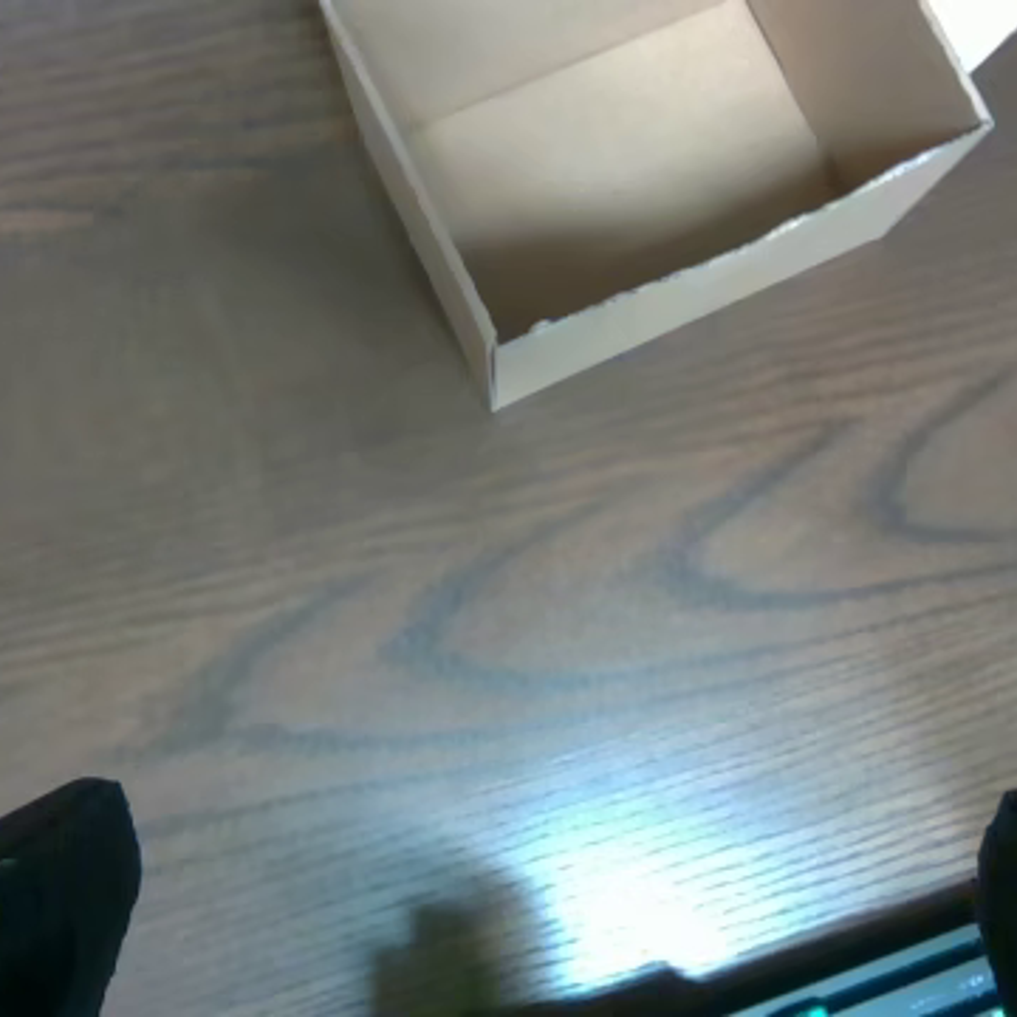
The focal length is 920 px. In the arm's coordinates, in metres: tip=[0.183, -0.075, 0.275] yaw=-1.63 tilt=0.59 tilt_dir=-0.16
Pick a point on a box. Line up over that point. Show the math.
Box: pixel (642, 153)
Where the gripper would land: (501, 683)
Gap right in the picture: about 0.058 m
Gap up in the picture: about 0.232 m
Picture right, in the arm's axes = (cos(yaw), sin(yaw)) = (cos(-1.63), sin(-1.63)) = (-0.059, -0.998)
Picture up, in the arm's axes = (-sin(yaw), cos(yaw)) = (0.998, -0.059)
Move = gap right * picture right + gap up * picture up = 0.058 * (-0.059, -0.998) + 0.232 * (0.998, -0.059) = (0.228, -0.072) m
Target = tip + move = (0.183, -0.075) + (0.228, -0.072) = (0.411, -0.147) m
Distance to move = sqrt(0.228^2 + (-0.072)^2) = 0.239 m
Lined up to begin with (within 0.02 m)? 0.239 >= 0.02, so no
